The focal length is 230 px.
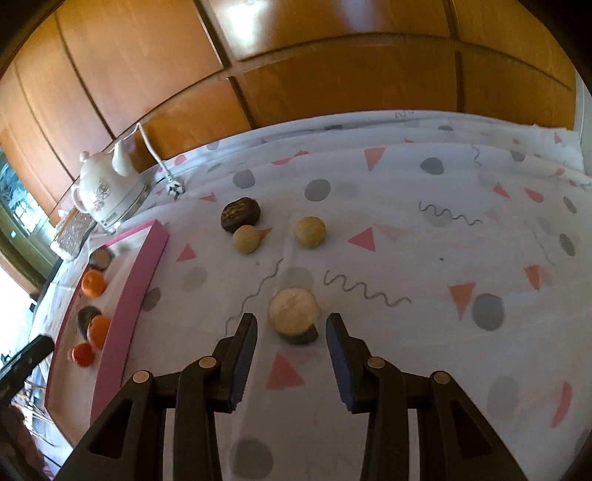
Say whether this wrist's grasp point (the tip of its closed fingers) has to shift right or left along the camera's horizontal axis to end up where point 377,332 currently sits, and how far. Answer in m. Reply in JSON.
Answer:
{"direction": "right", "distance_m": 0.055}

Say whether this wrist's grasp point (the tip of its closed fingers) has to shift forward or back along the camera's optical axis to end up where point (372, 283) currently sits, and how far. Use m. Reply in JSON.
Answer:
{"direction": "forward", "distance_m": 0.029}

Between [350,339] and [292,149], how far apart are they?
296 mm

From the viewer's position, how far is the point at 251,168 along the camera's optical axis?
26.8 centimetres

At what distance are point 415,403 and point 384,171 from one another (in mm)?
229

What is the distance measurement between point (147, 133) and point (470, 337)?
0.631m

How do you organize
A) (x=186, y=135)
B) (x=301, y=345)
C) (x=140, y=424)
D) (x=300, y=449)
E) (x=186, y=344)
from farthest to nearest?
(x=186, y=135), (x=186, y=344), (x=301, y=345), (x=300, y=449), (x=140, y=424)

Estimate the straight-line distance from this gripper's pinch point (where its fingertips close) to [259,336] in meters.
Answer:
0.040

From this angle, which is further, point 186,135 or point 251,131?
point 186,135

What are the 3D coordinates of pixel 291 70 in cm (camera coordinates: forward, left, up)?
(27.8, 0.0, 30.4)

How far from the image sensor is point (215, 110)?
349 millimetres

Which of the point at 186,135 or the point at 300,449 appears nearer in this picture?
the point at 300,449

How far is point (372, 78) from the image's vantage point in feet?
0.860

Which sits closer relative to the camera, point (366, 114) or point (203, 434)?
point (203, 434)

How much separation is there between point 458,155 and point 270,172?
0.755 feet

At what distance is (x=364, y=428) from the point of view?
0.098m

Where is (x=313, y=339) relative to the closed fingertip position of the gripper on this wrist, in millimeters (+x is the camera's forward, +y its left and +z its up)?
(13, -13, -17)

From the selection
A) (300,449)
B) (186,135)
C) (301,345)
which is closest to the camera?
(300,449)

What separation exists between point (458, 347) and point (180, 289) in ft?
0.777

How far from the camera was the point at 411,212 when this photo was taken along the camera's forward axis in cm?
18.7

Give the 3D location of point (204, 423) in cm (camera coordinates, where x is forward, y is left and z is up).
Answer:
(4.8, 2.4, -4.6)

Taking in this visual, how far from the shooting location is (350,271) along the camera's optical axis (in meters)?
0.171

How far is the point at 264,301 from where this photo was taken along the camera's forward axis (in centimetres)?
17.4

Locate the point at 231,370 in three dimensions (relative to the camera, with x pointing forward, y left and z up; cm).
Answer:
(7.2, 2.1, -4.0)

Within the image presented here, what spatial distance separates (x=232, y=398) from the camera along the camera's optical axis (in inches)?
2.49

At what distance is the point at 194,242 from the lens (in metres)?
0.242

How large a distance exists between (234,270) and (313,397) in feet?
0.421
